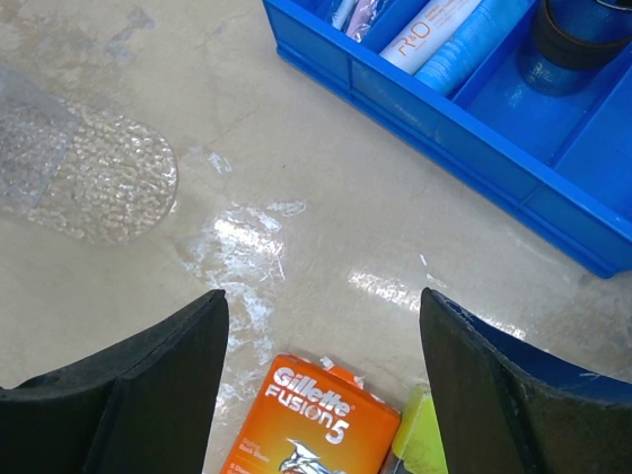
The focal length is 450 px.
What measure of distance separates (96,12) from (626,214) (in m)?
0.51

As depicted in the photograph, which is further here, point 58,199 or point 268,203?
point 58,199

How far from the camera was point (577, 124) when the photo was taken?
35.0cm

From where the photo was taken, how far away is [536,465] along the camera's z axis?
65mm

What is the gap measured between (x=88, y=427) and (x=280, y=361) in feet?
0.87

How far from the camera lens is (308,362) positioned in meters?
0.33

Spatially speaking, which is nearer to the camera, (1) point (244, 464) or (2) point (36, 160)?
(1) point (244, 464)

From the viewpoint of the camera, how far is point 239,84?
40.3cm

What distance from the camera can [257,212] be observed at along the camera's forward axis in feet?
1.23

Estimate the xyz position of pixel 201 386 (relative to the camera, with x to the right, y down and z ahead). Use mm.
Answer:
(-30, 39, 116)

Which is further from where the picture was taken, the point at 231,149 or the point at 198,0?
the point at 198,0

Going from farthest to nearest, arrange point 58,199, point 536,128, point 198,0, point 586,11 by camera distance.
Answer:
point 198,0 > point 58,199 > point 536,128 > point 586,11

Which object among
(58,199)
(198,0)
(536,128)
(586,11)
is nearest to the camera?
(586,11)

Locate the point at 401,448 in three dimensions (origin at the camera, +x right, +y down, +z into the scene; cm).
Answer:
(5.3, 13.3, 27.3)

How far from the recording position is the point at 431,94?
11.24 inches

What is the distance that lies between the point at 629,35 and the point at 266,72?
277 mm

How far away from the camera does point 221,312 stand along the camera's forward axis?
0.460 ft

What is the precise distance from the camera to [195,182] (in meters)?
0.39

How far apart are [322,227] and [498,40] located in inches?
8.27

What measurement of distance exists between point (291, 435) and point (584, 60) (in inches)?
13.30

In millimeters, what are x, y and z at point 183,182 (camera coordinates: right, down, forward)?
(-115, -47, 388)

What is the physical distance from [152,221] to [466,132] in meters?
0.26

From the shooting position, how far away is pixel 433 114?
0.30 meters
